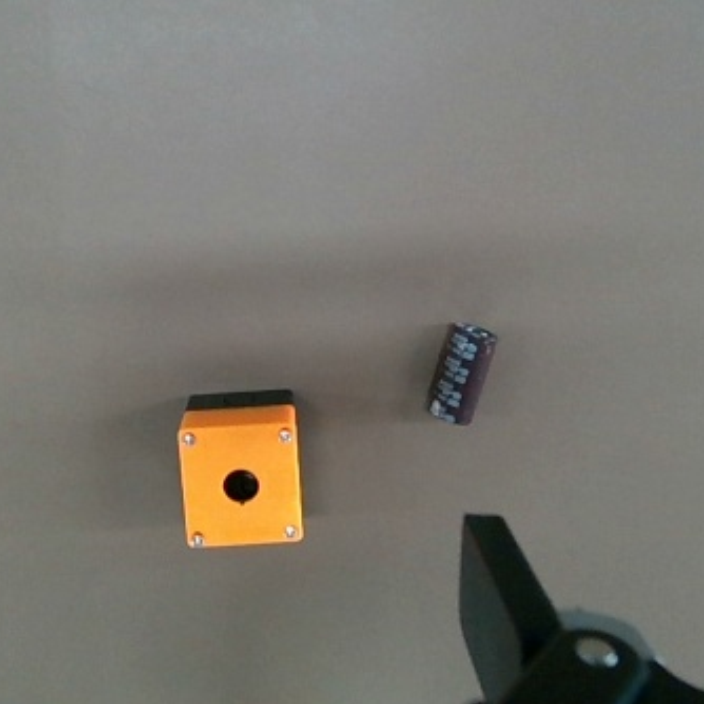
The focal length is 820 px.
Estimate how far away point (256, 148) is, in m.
0.53
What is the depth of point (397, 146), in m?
0.53
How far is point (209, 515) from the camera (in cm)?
49.8
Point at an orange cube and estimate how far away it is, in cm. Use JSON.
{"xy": [241, 471], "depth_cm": 50.3}
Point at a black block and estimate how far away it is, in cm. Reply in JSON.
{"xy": [458, 372], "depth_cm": 52.5}
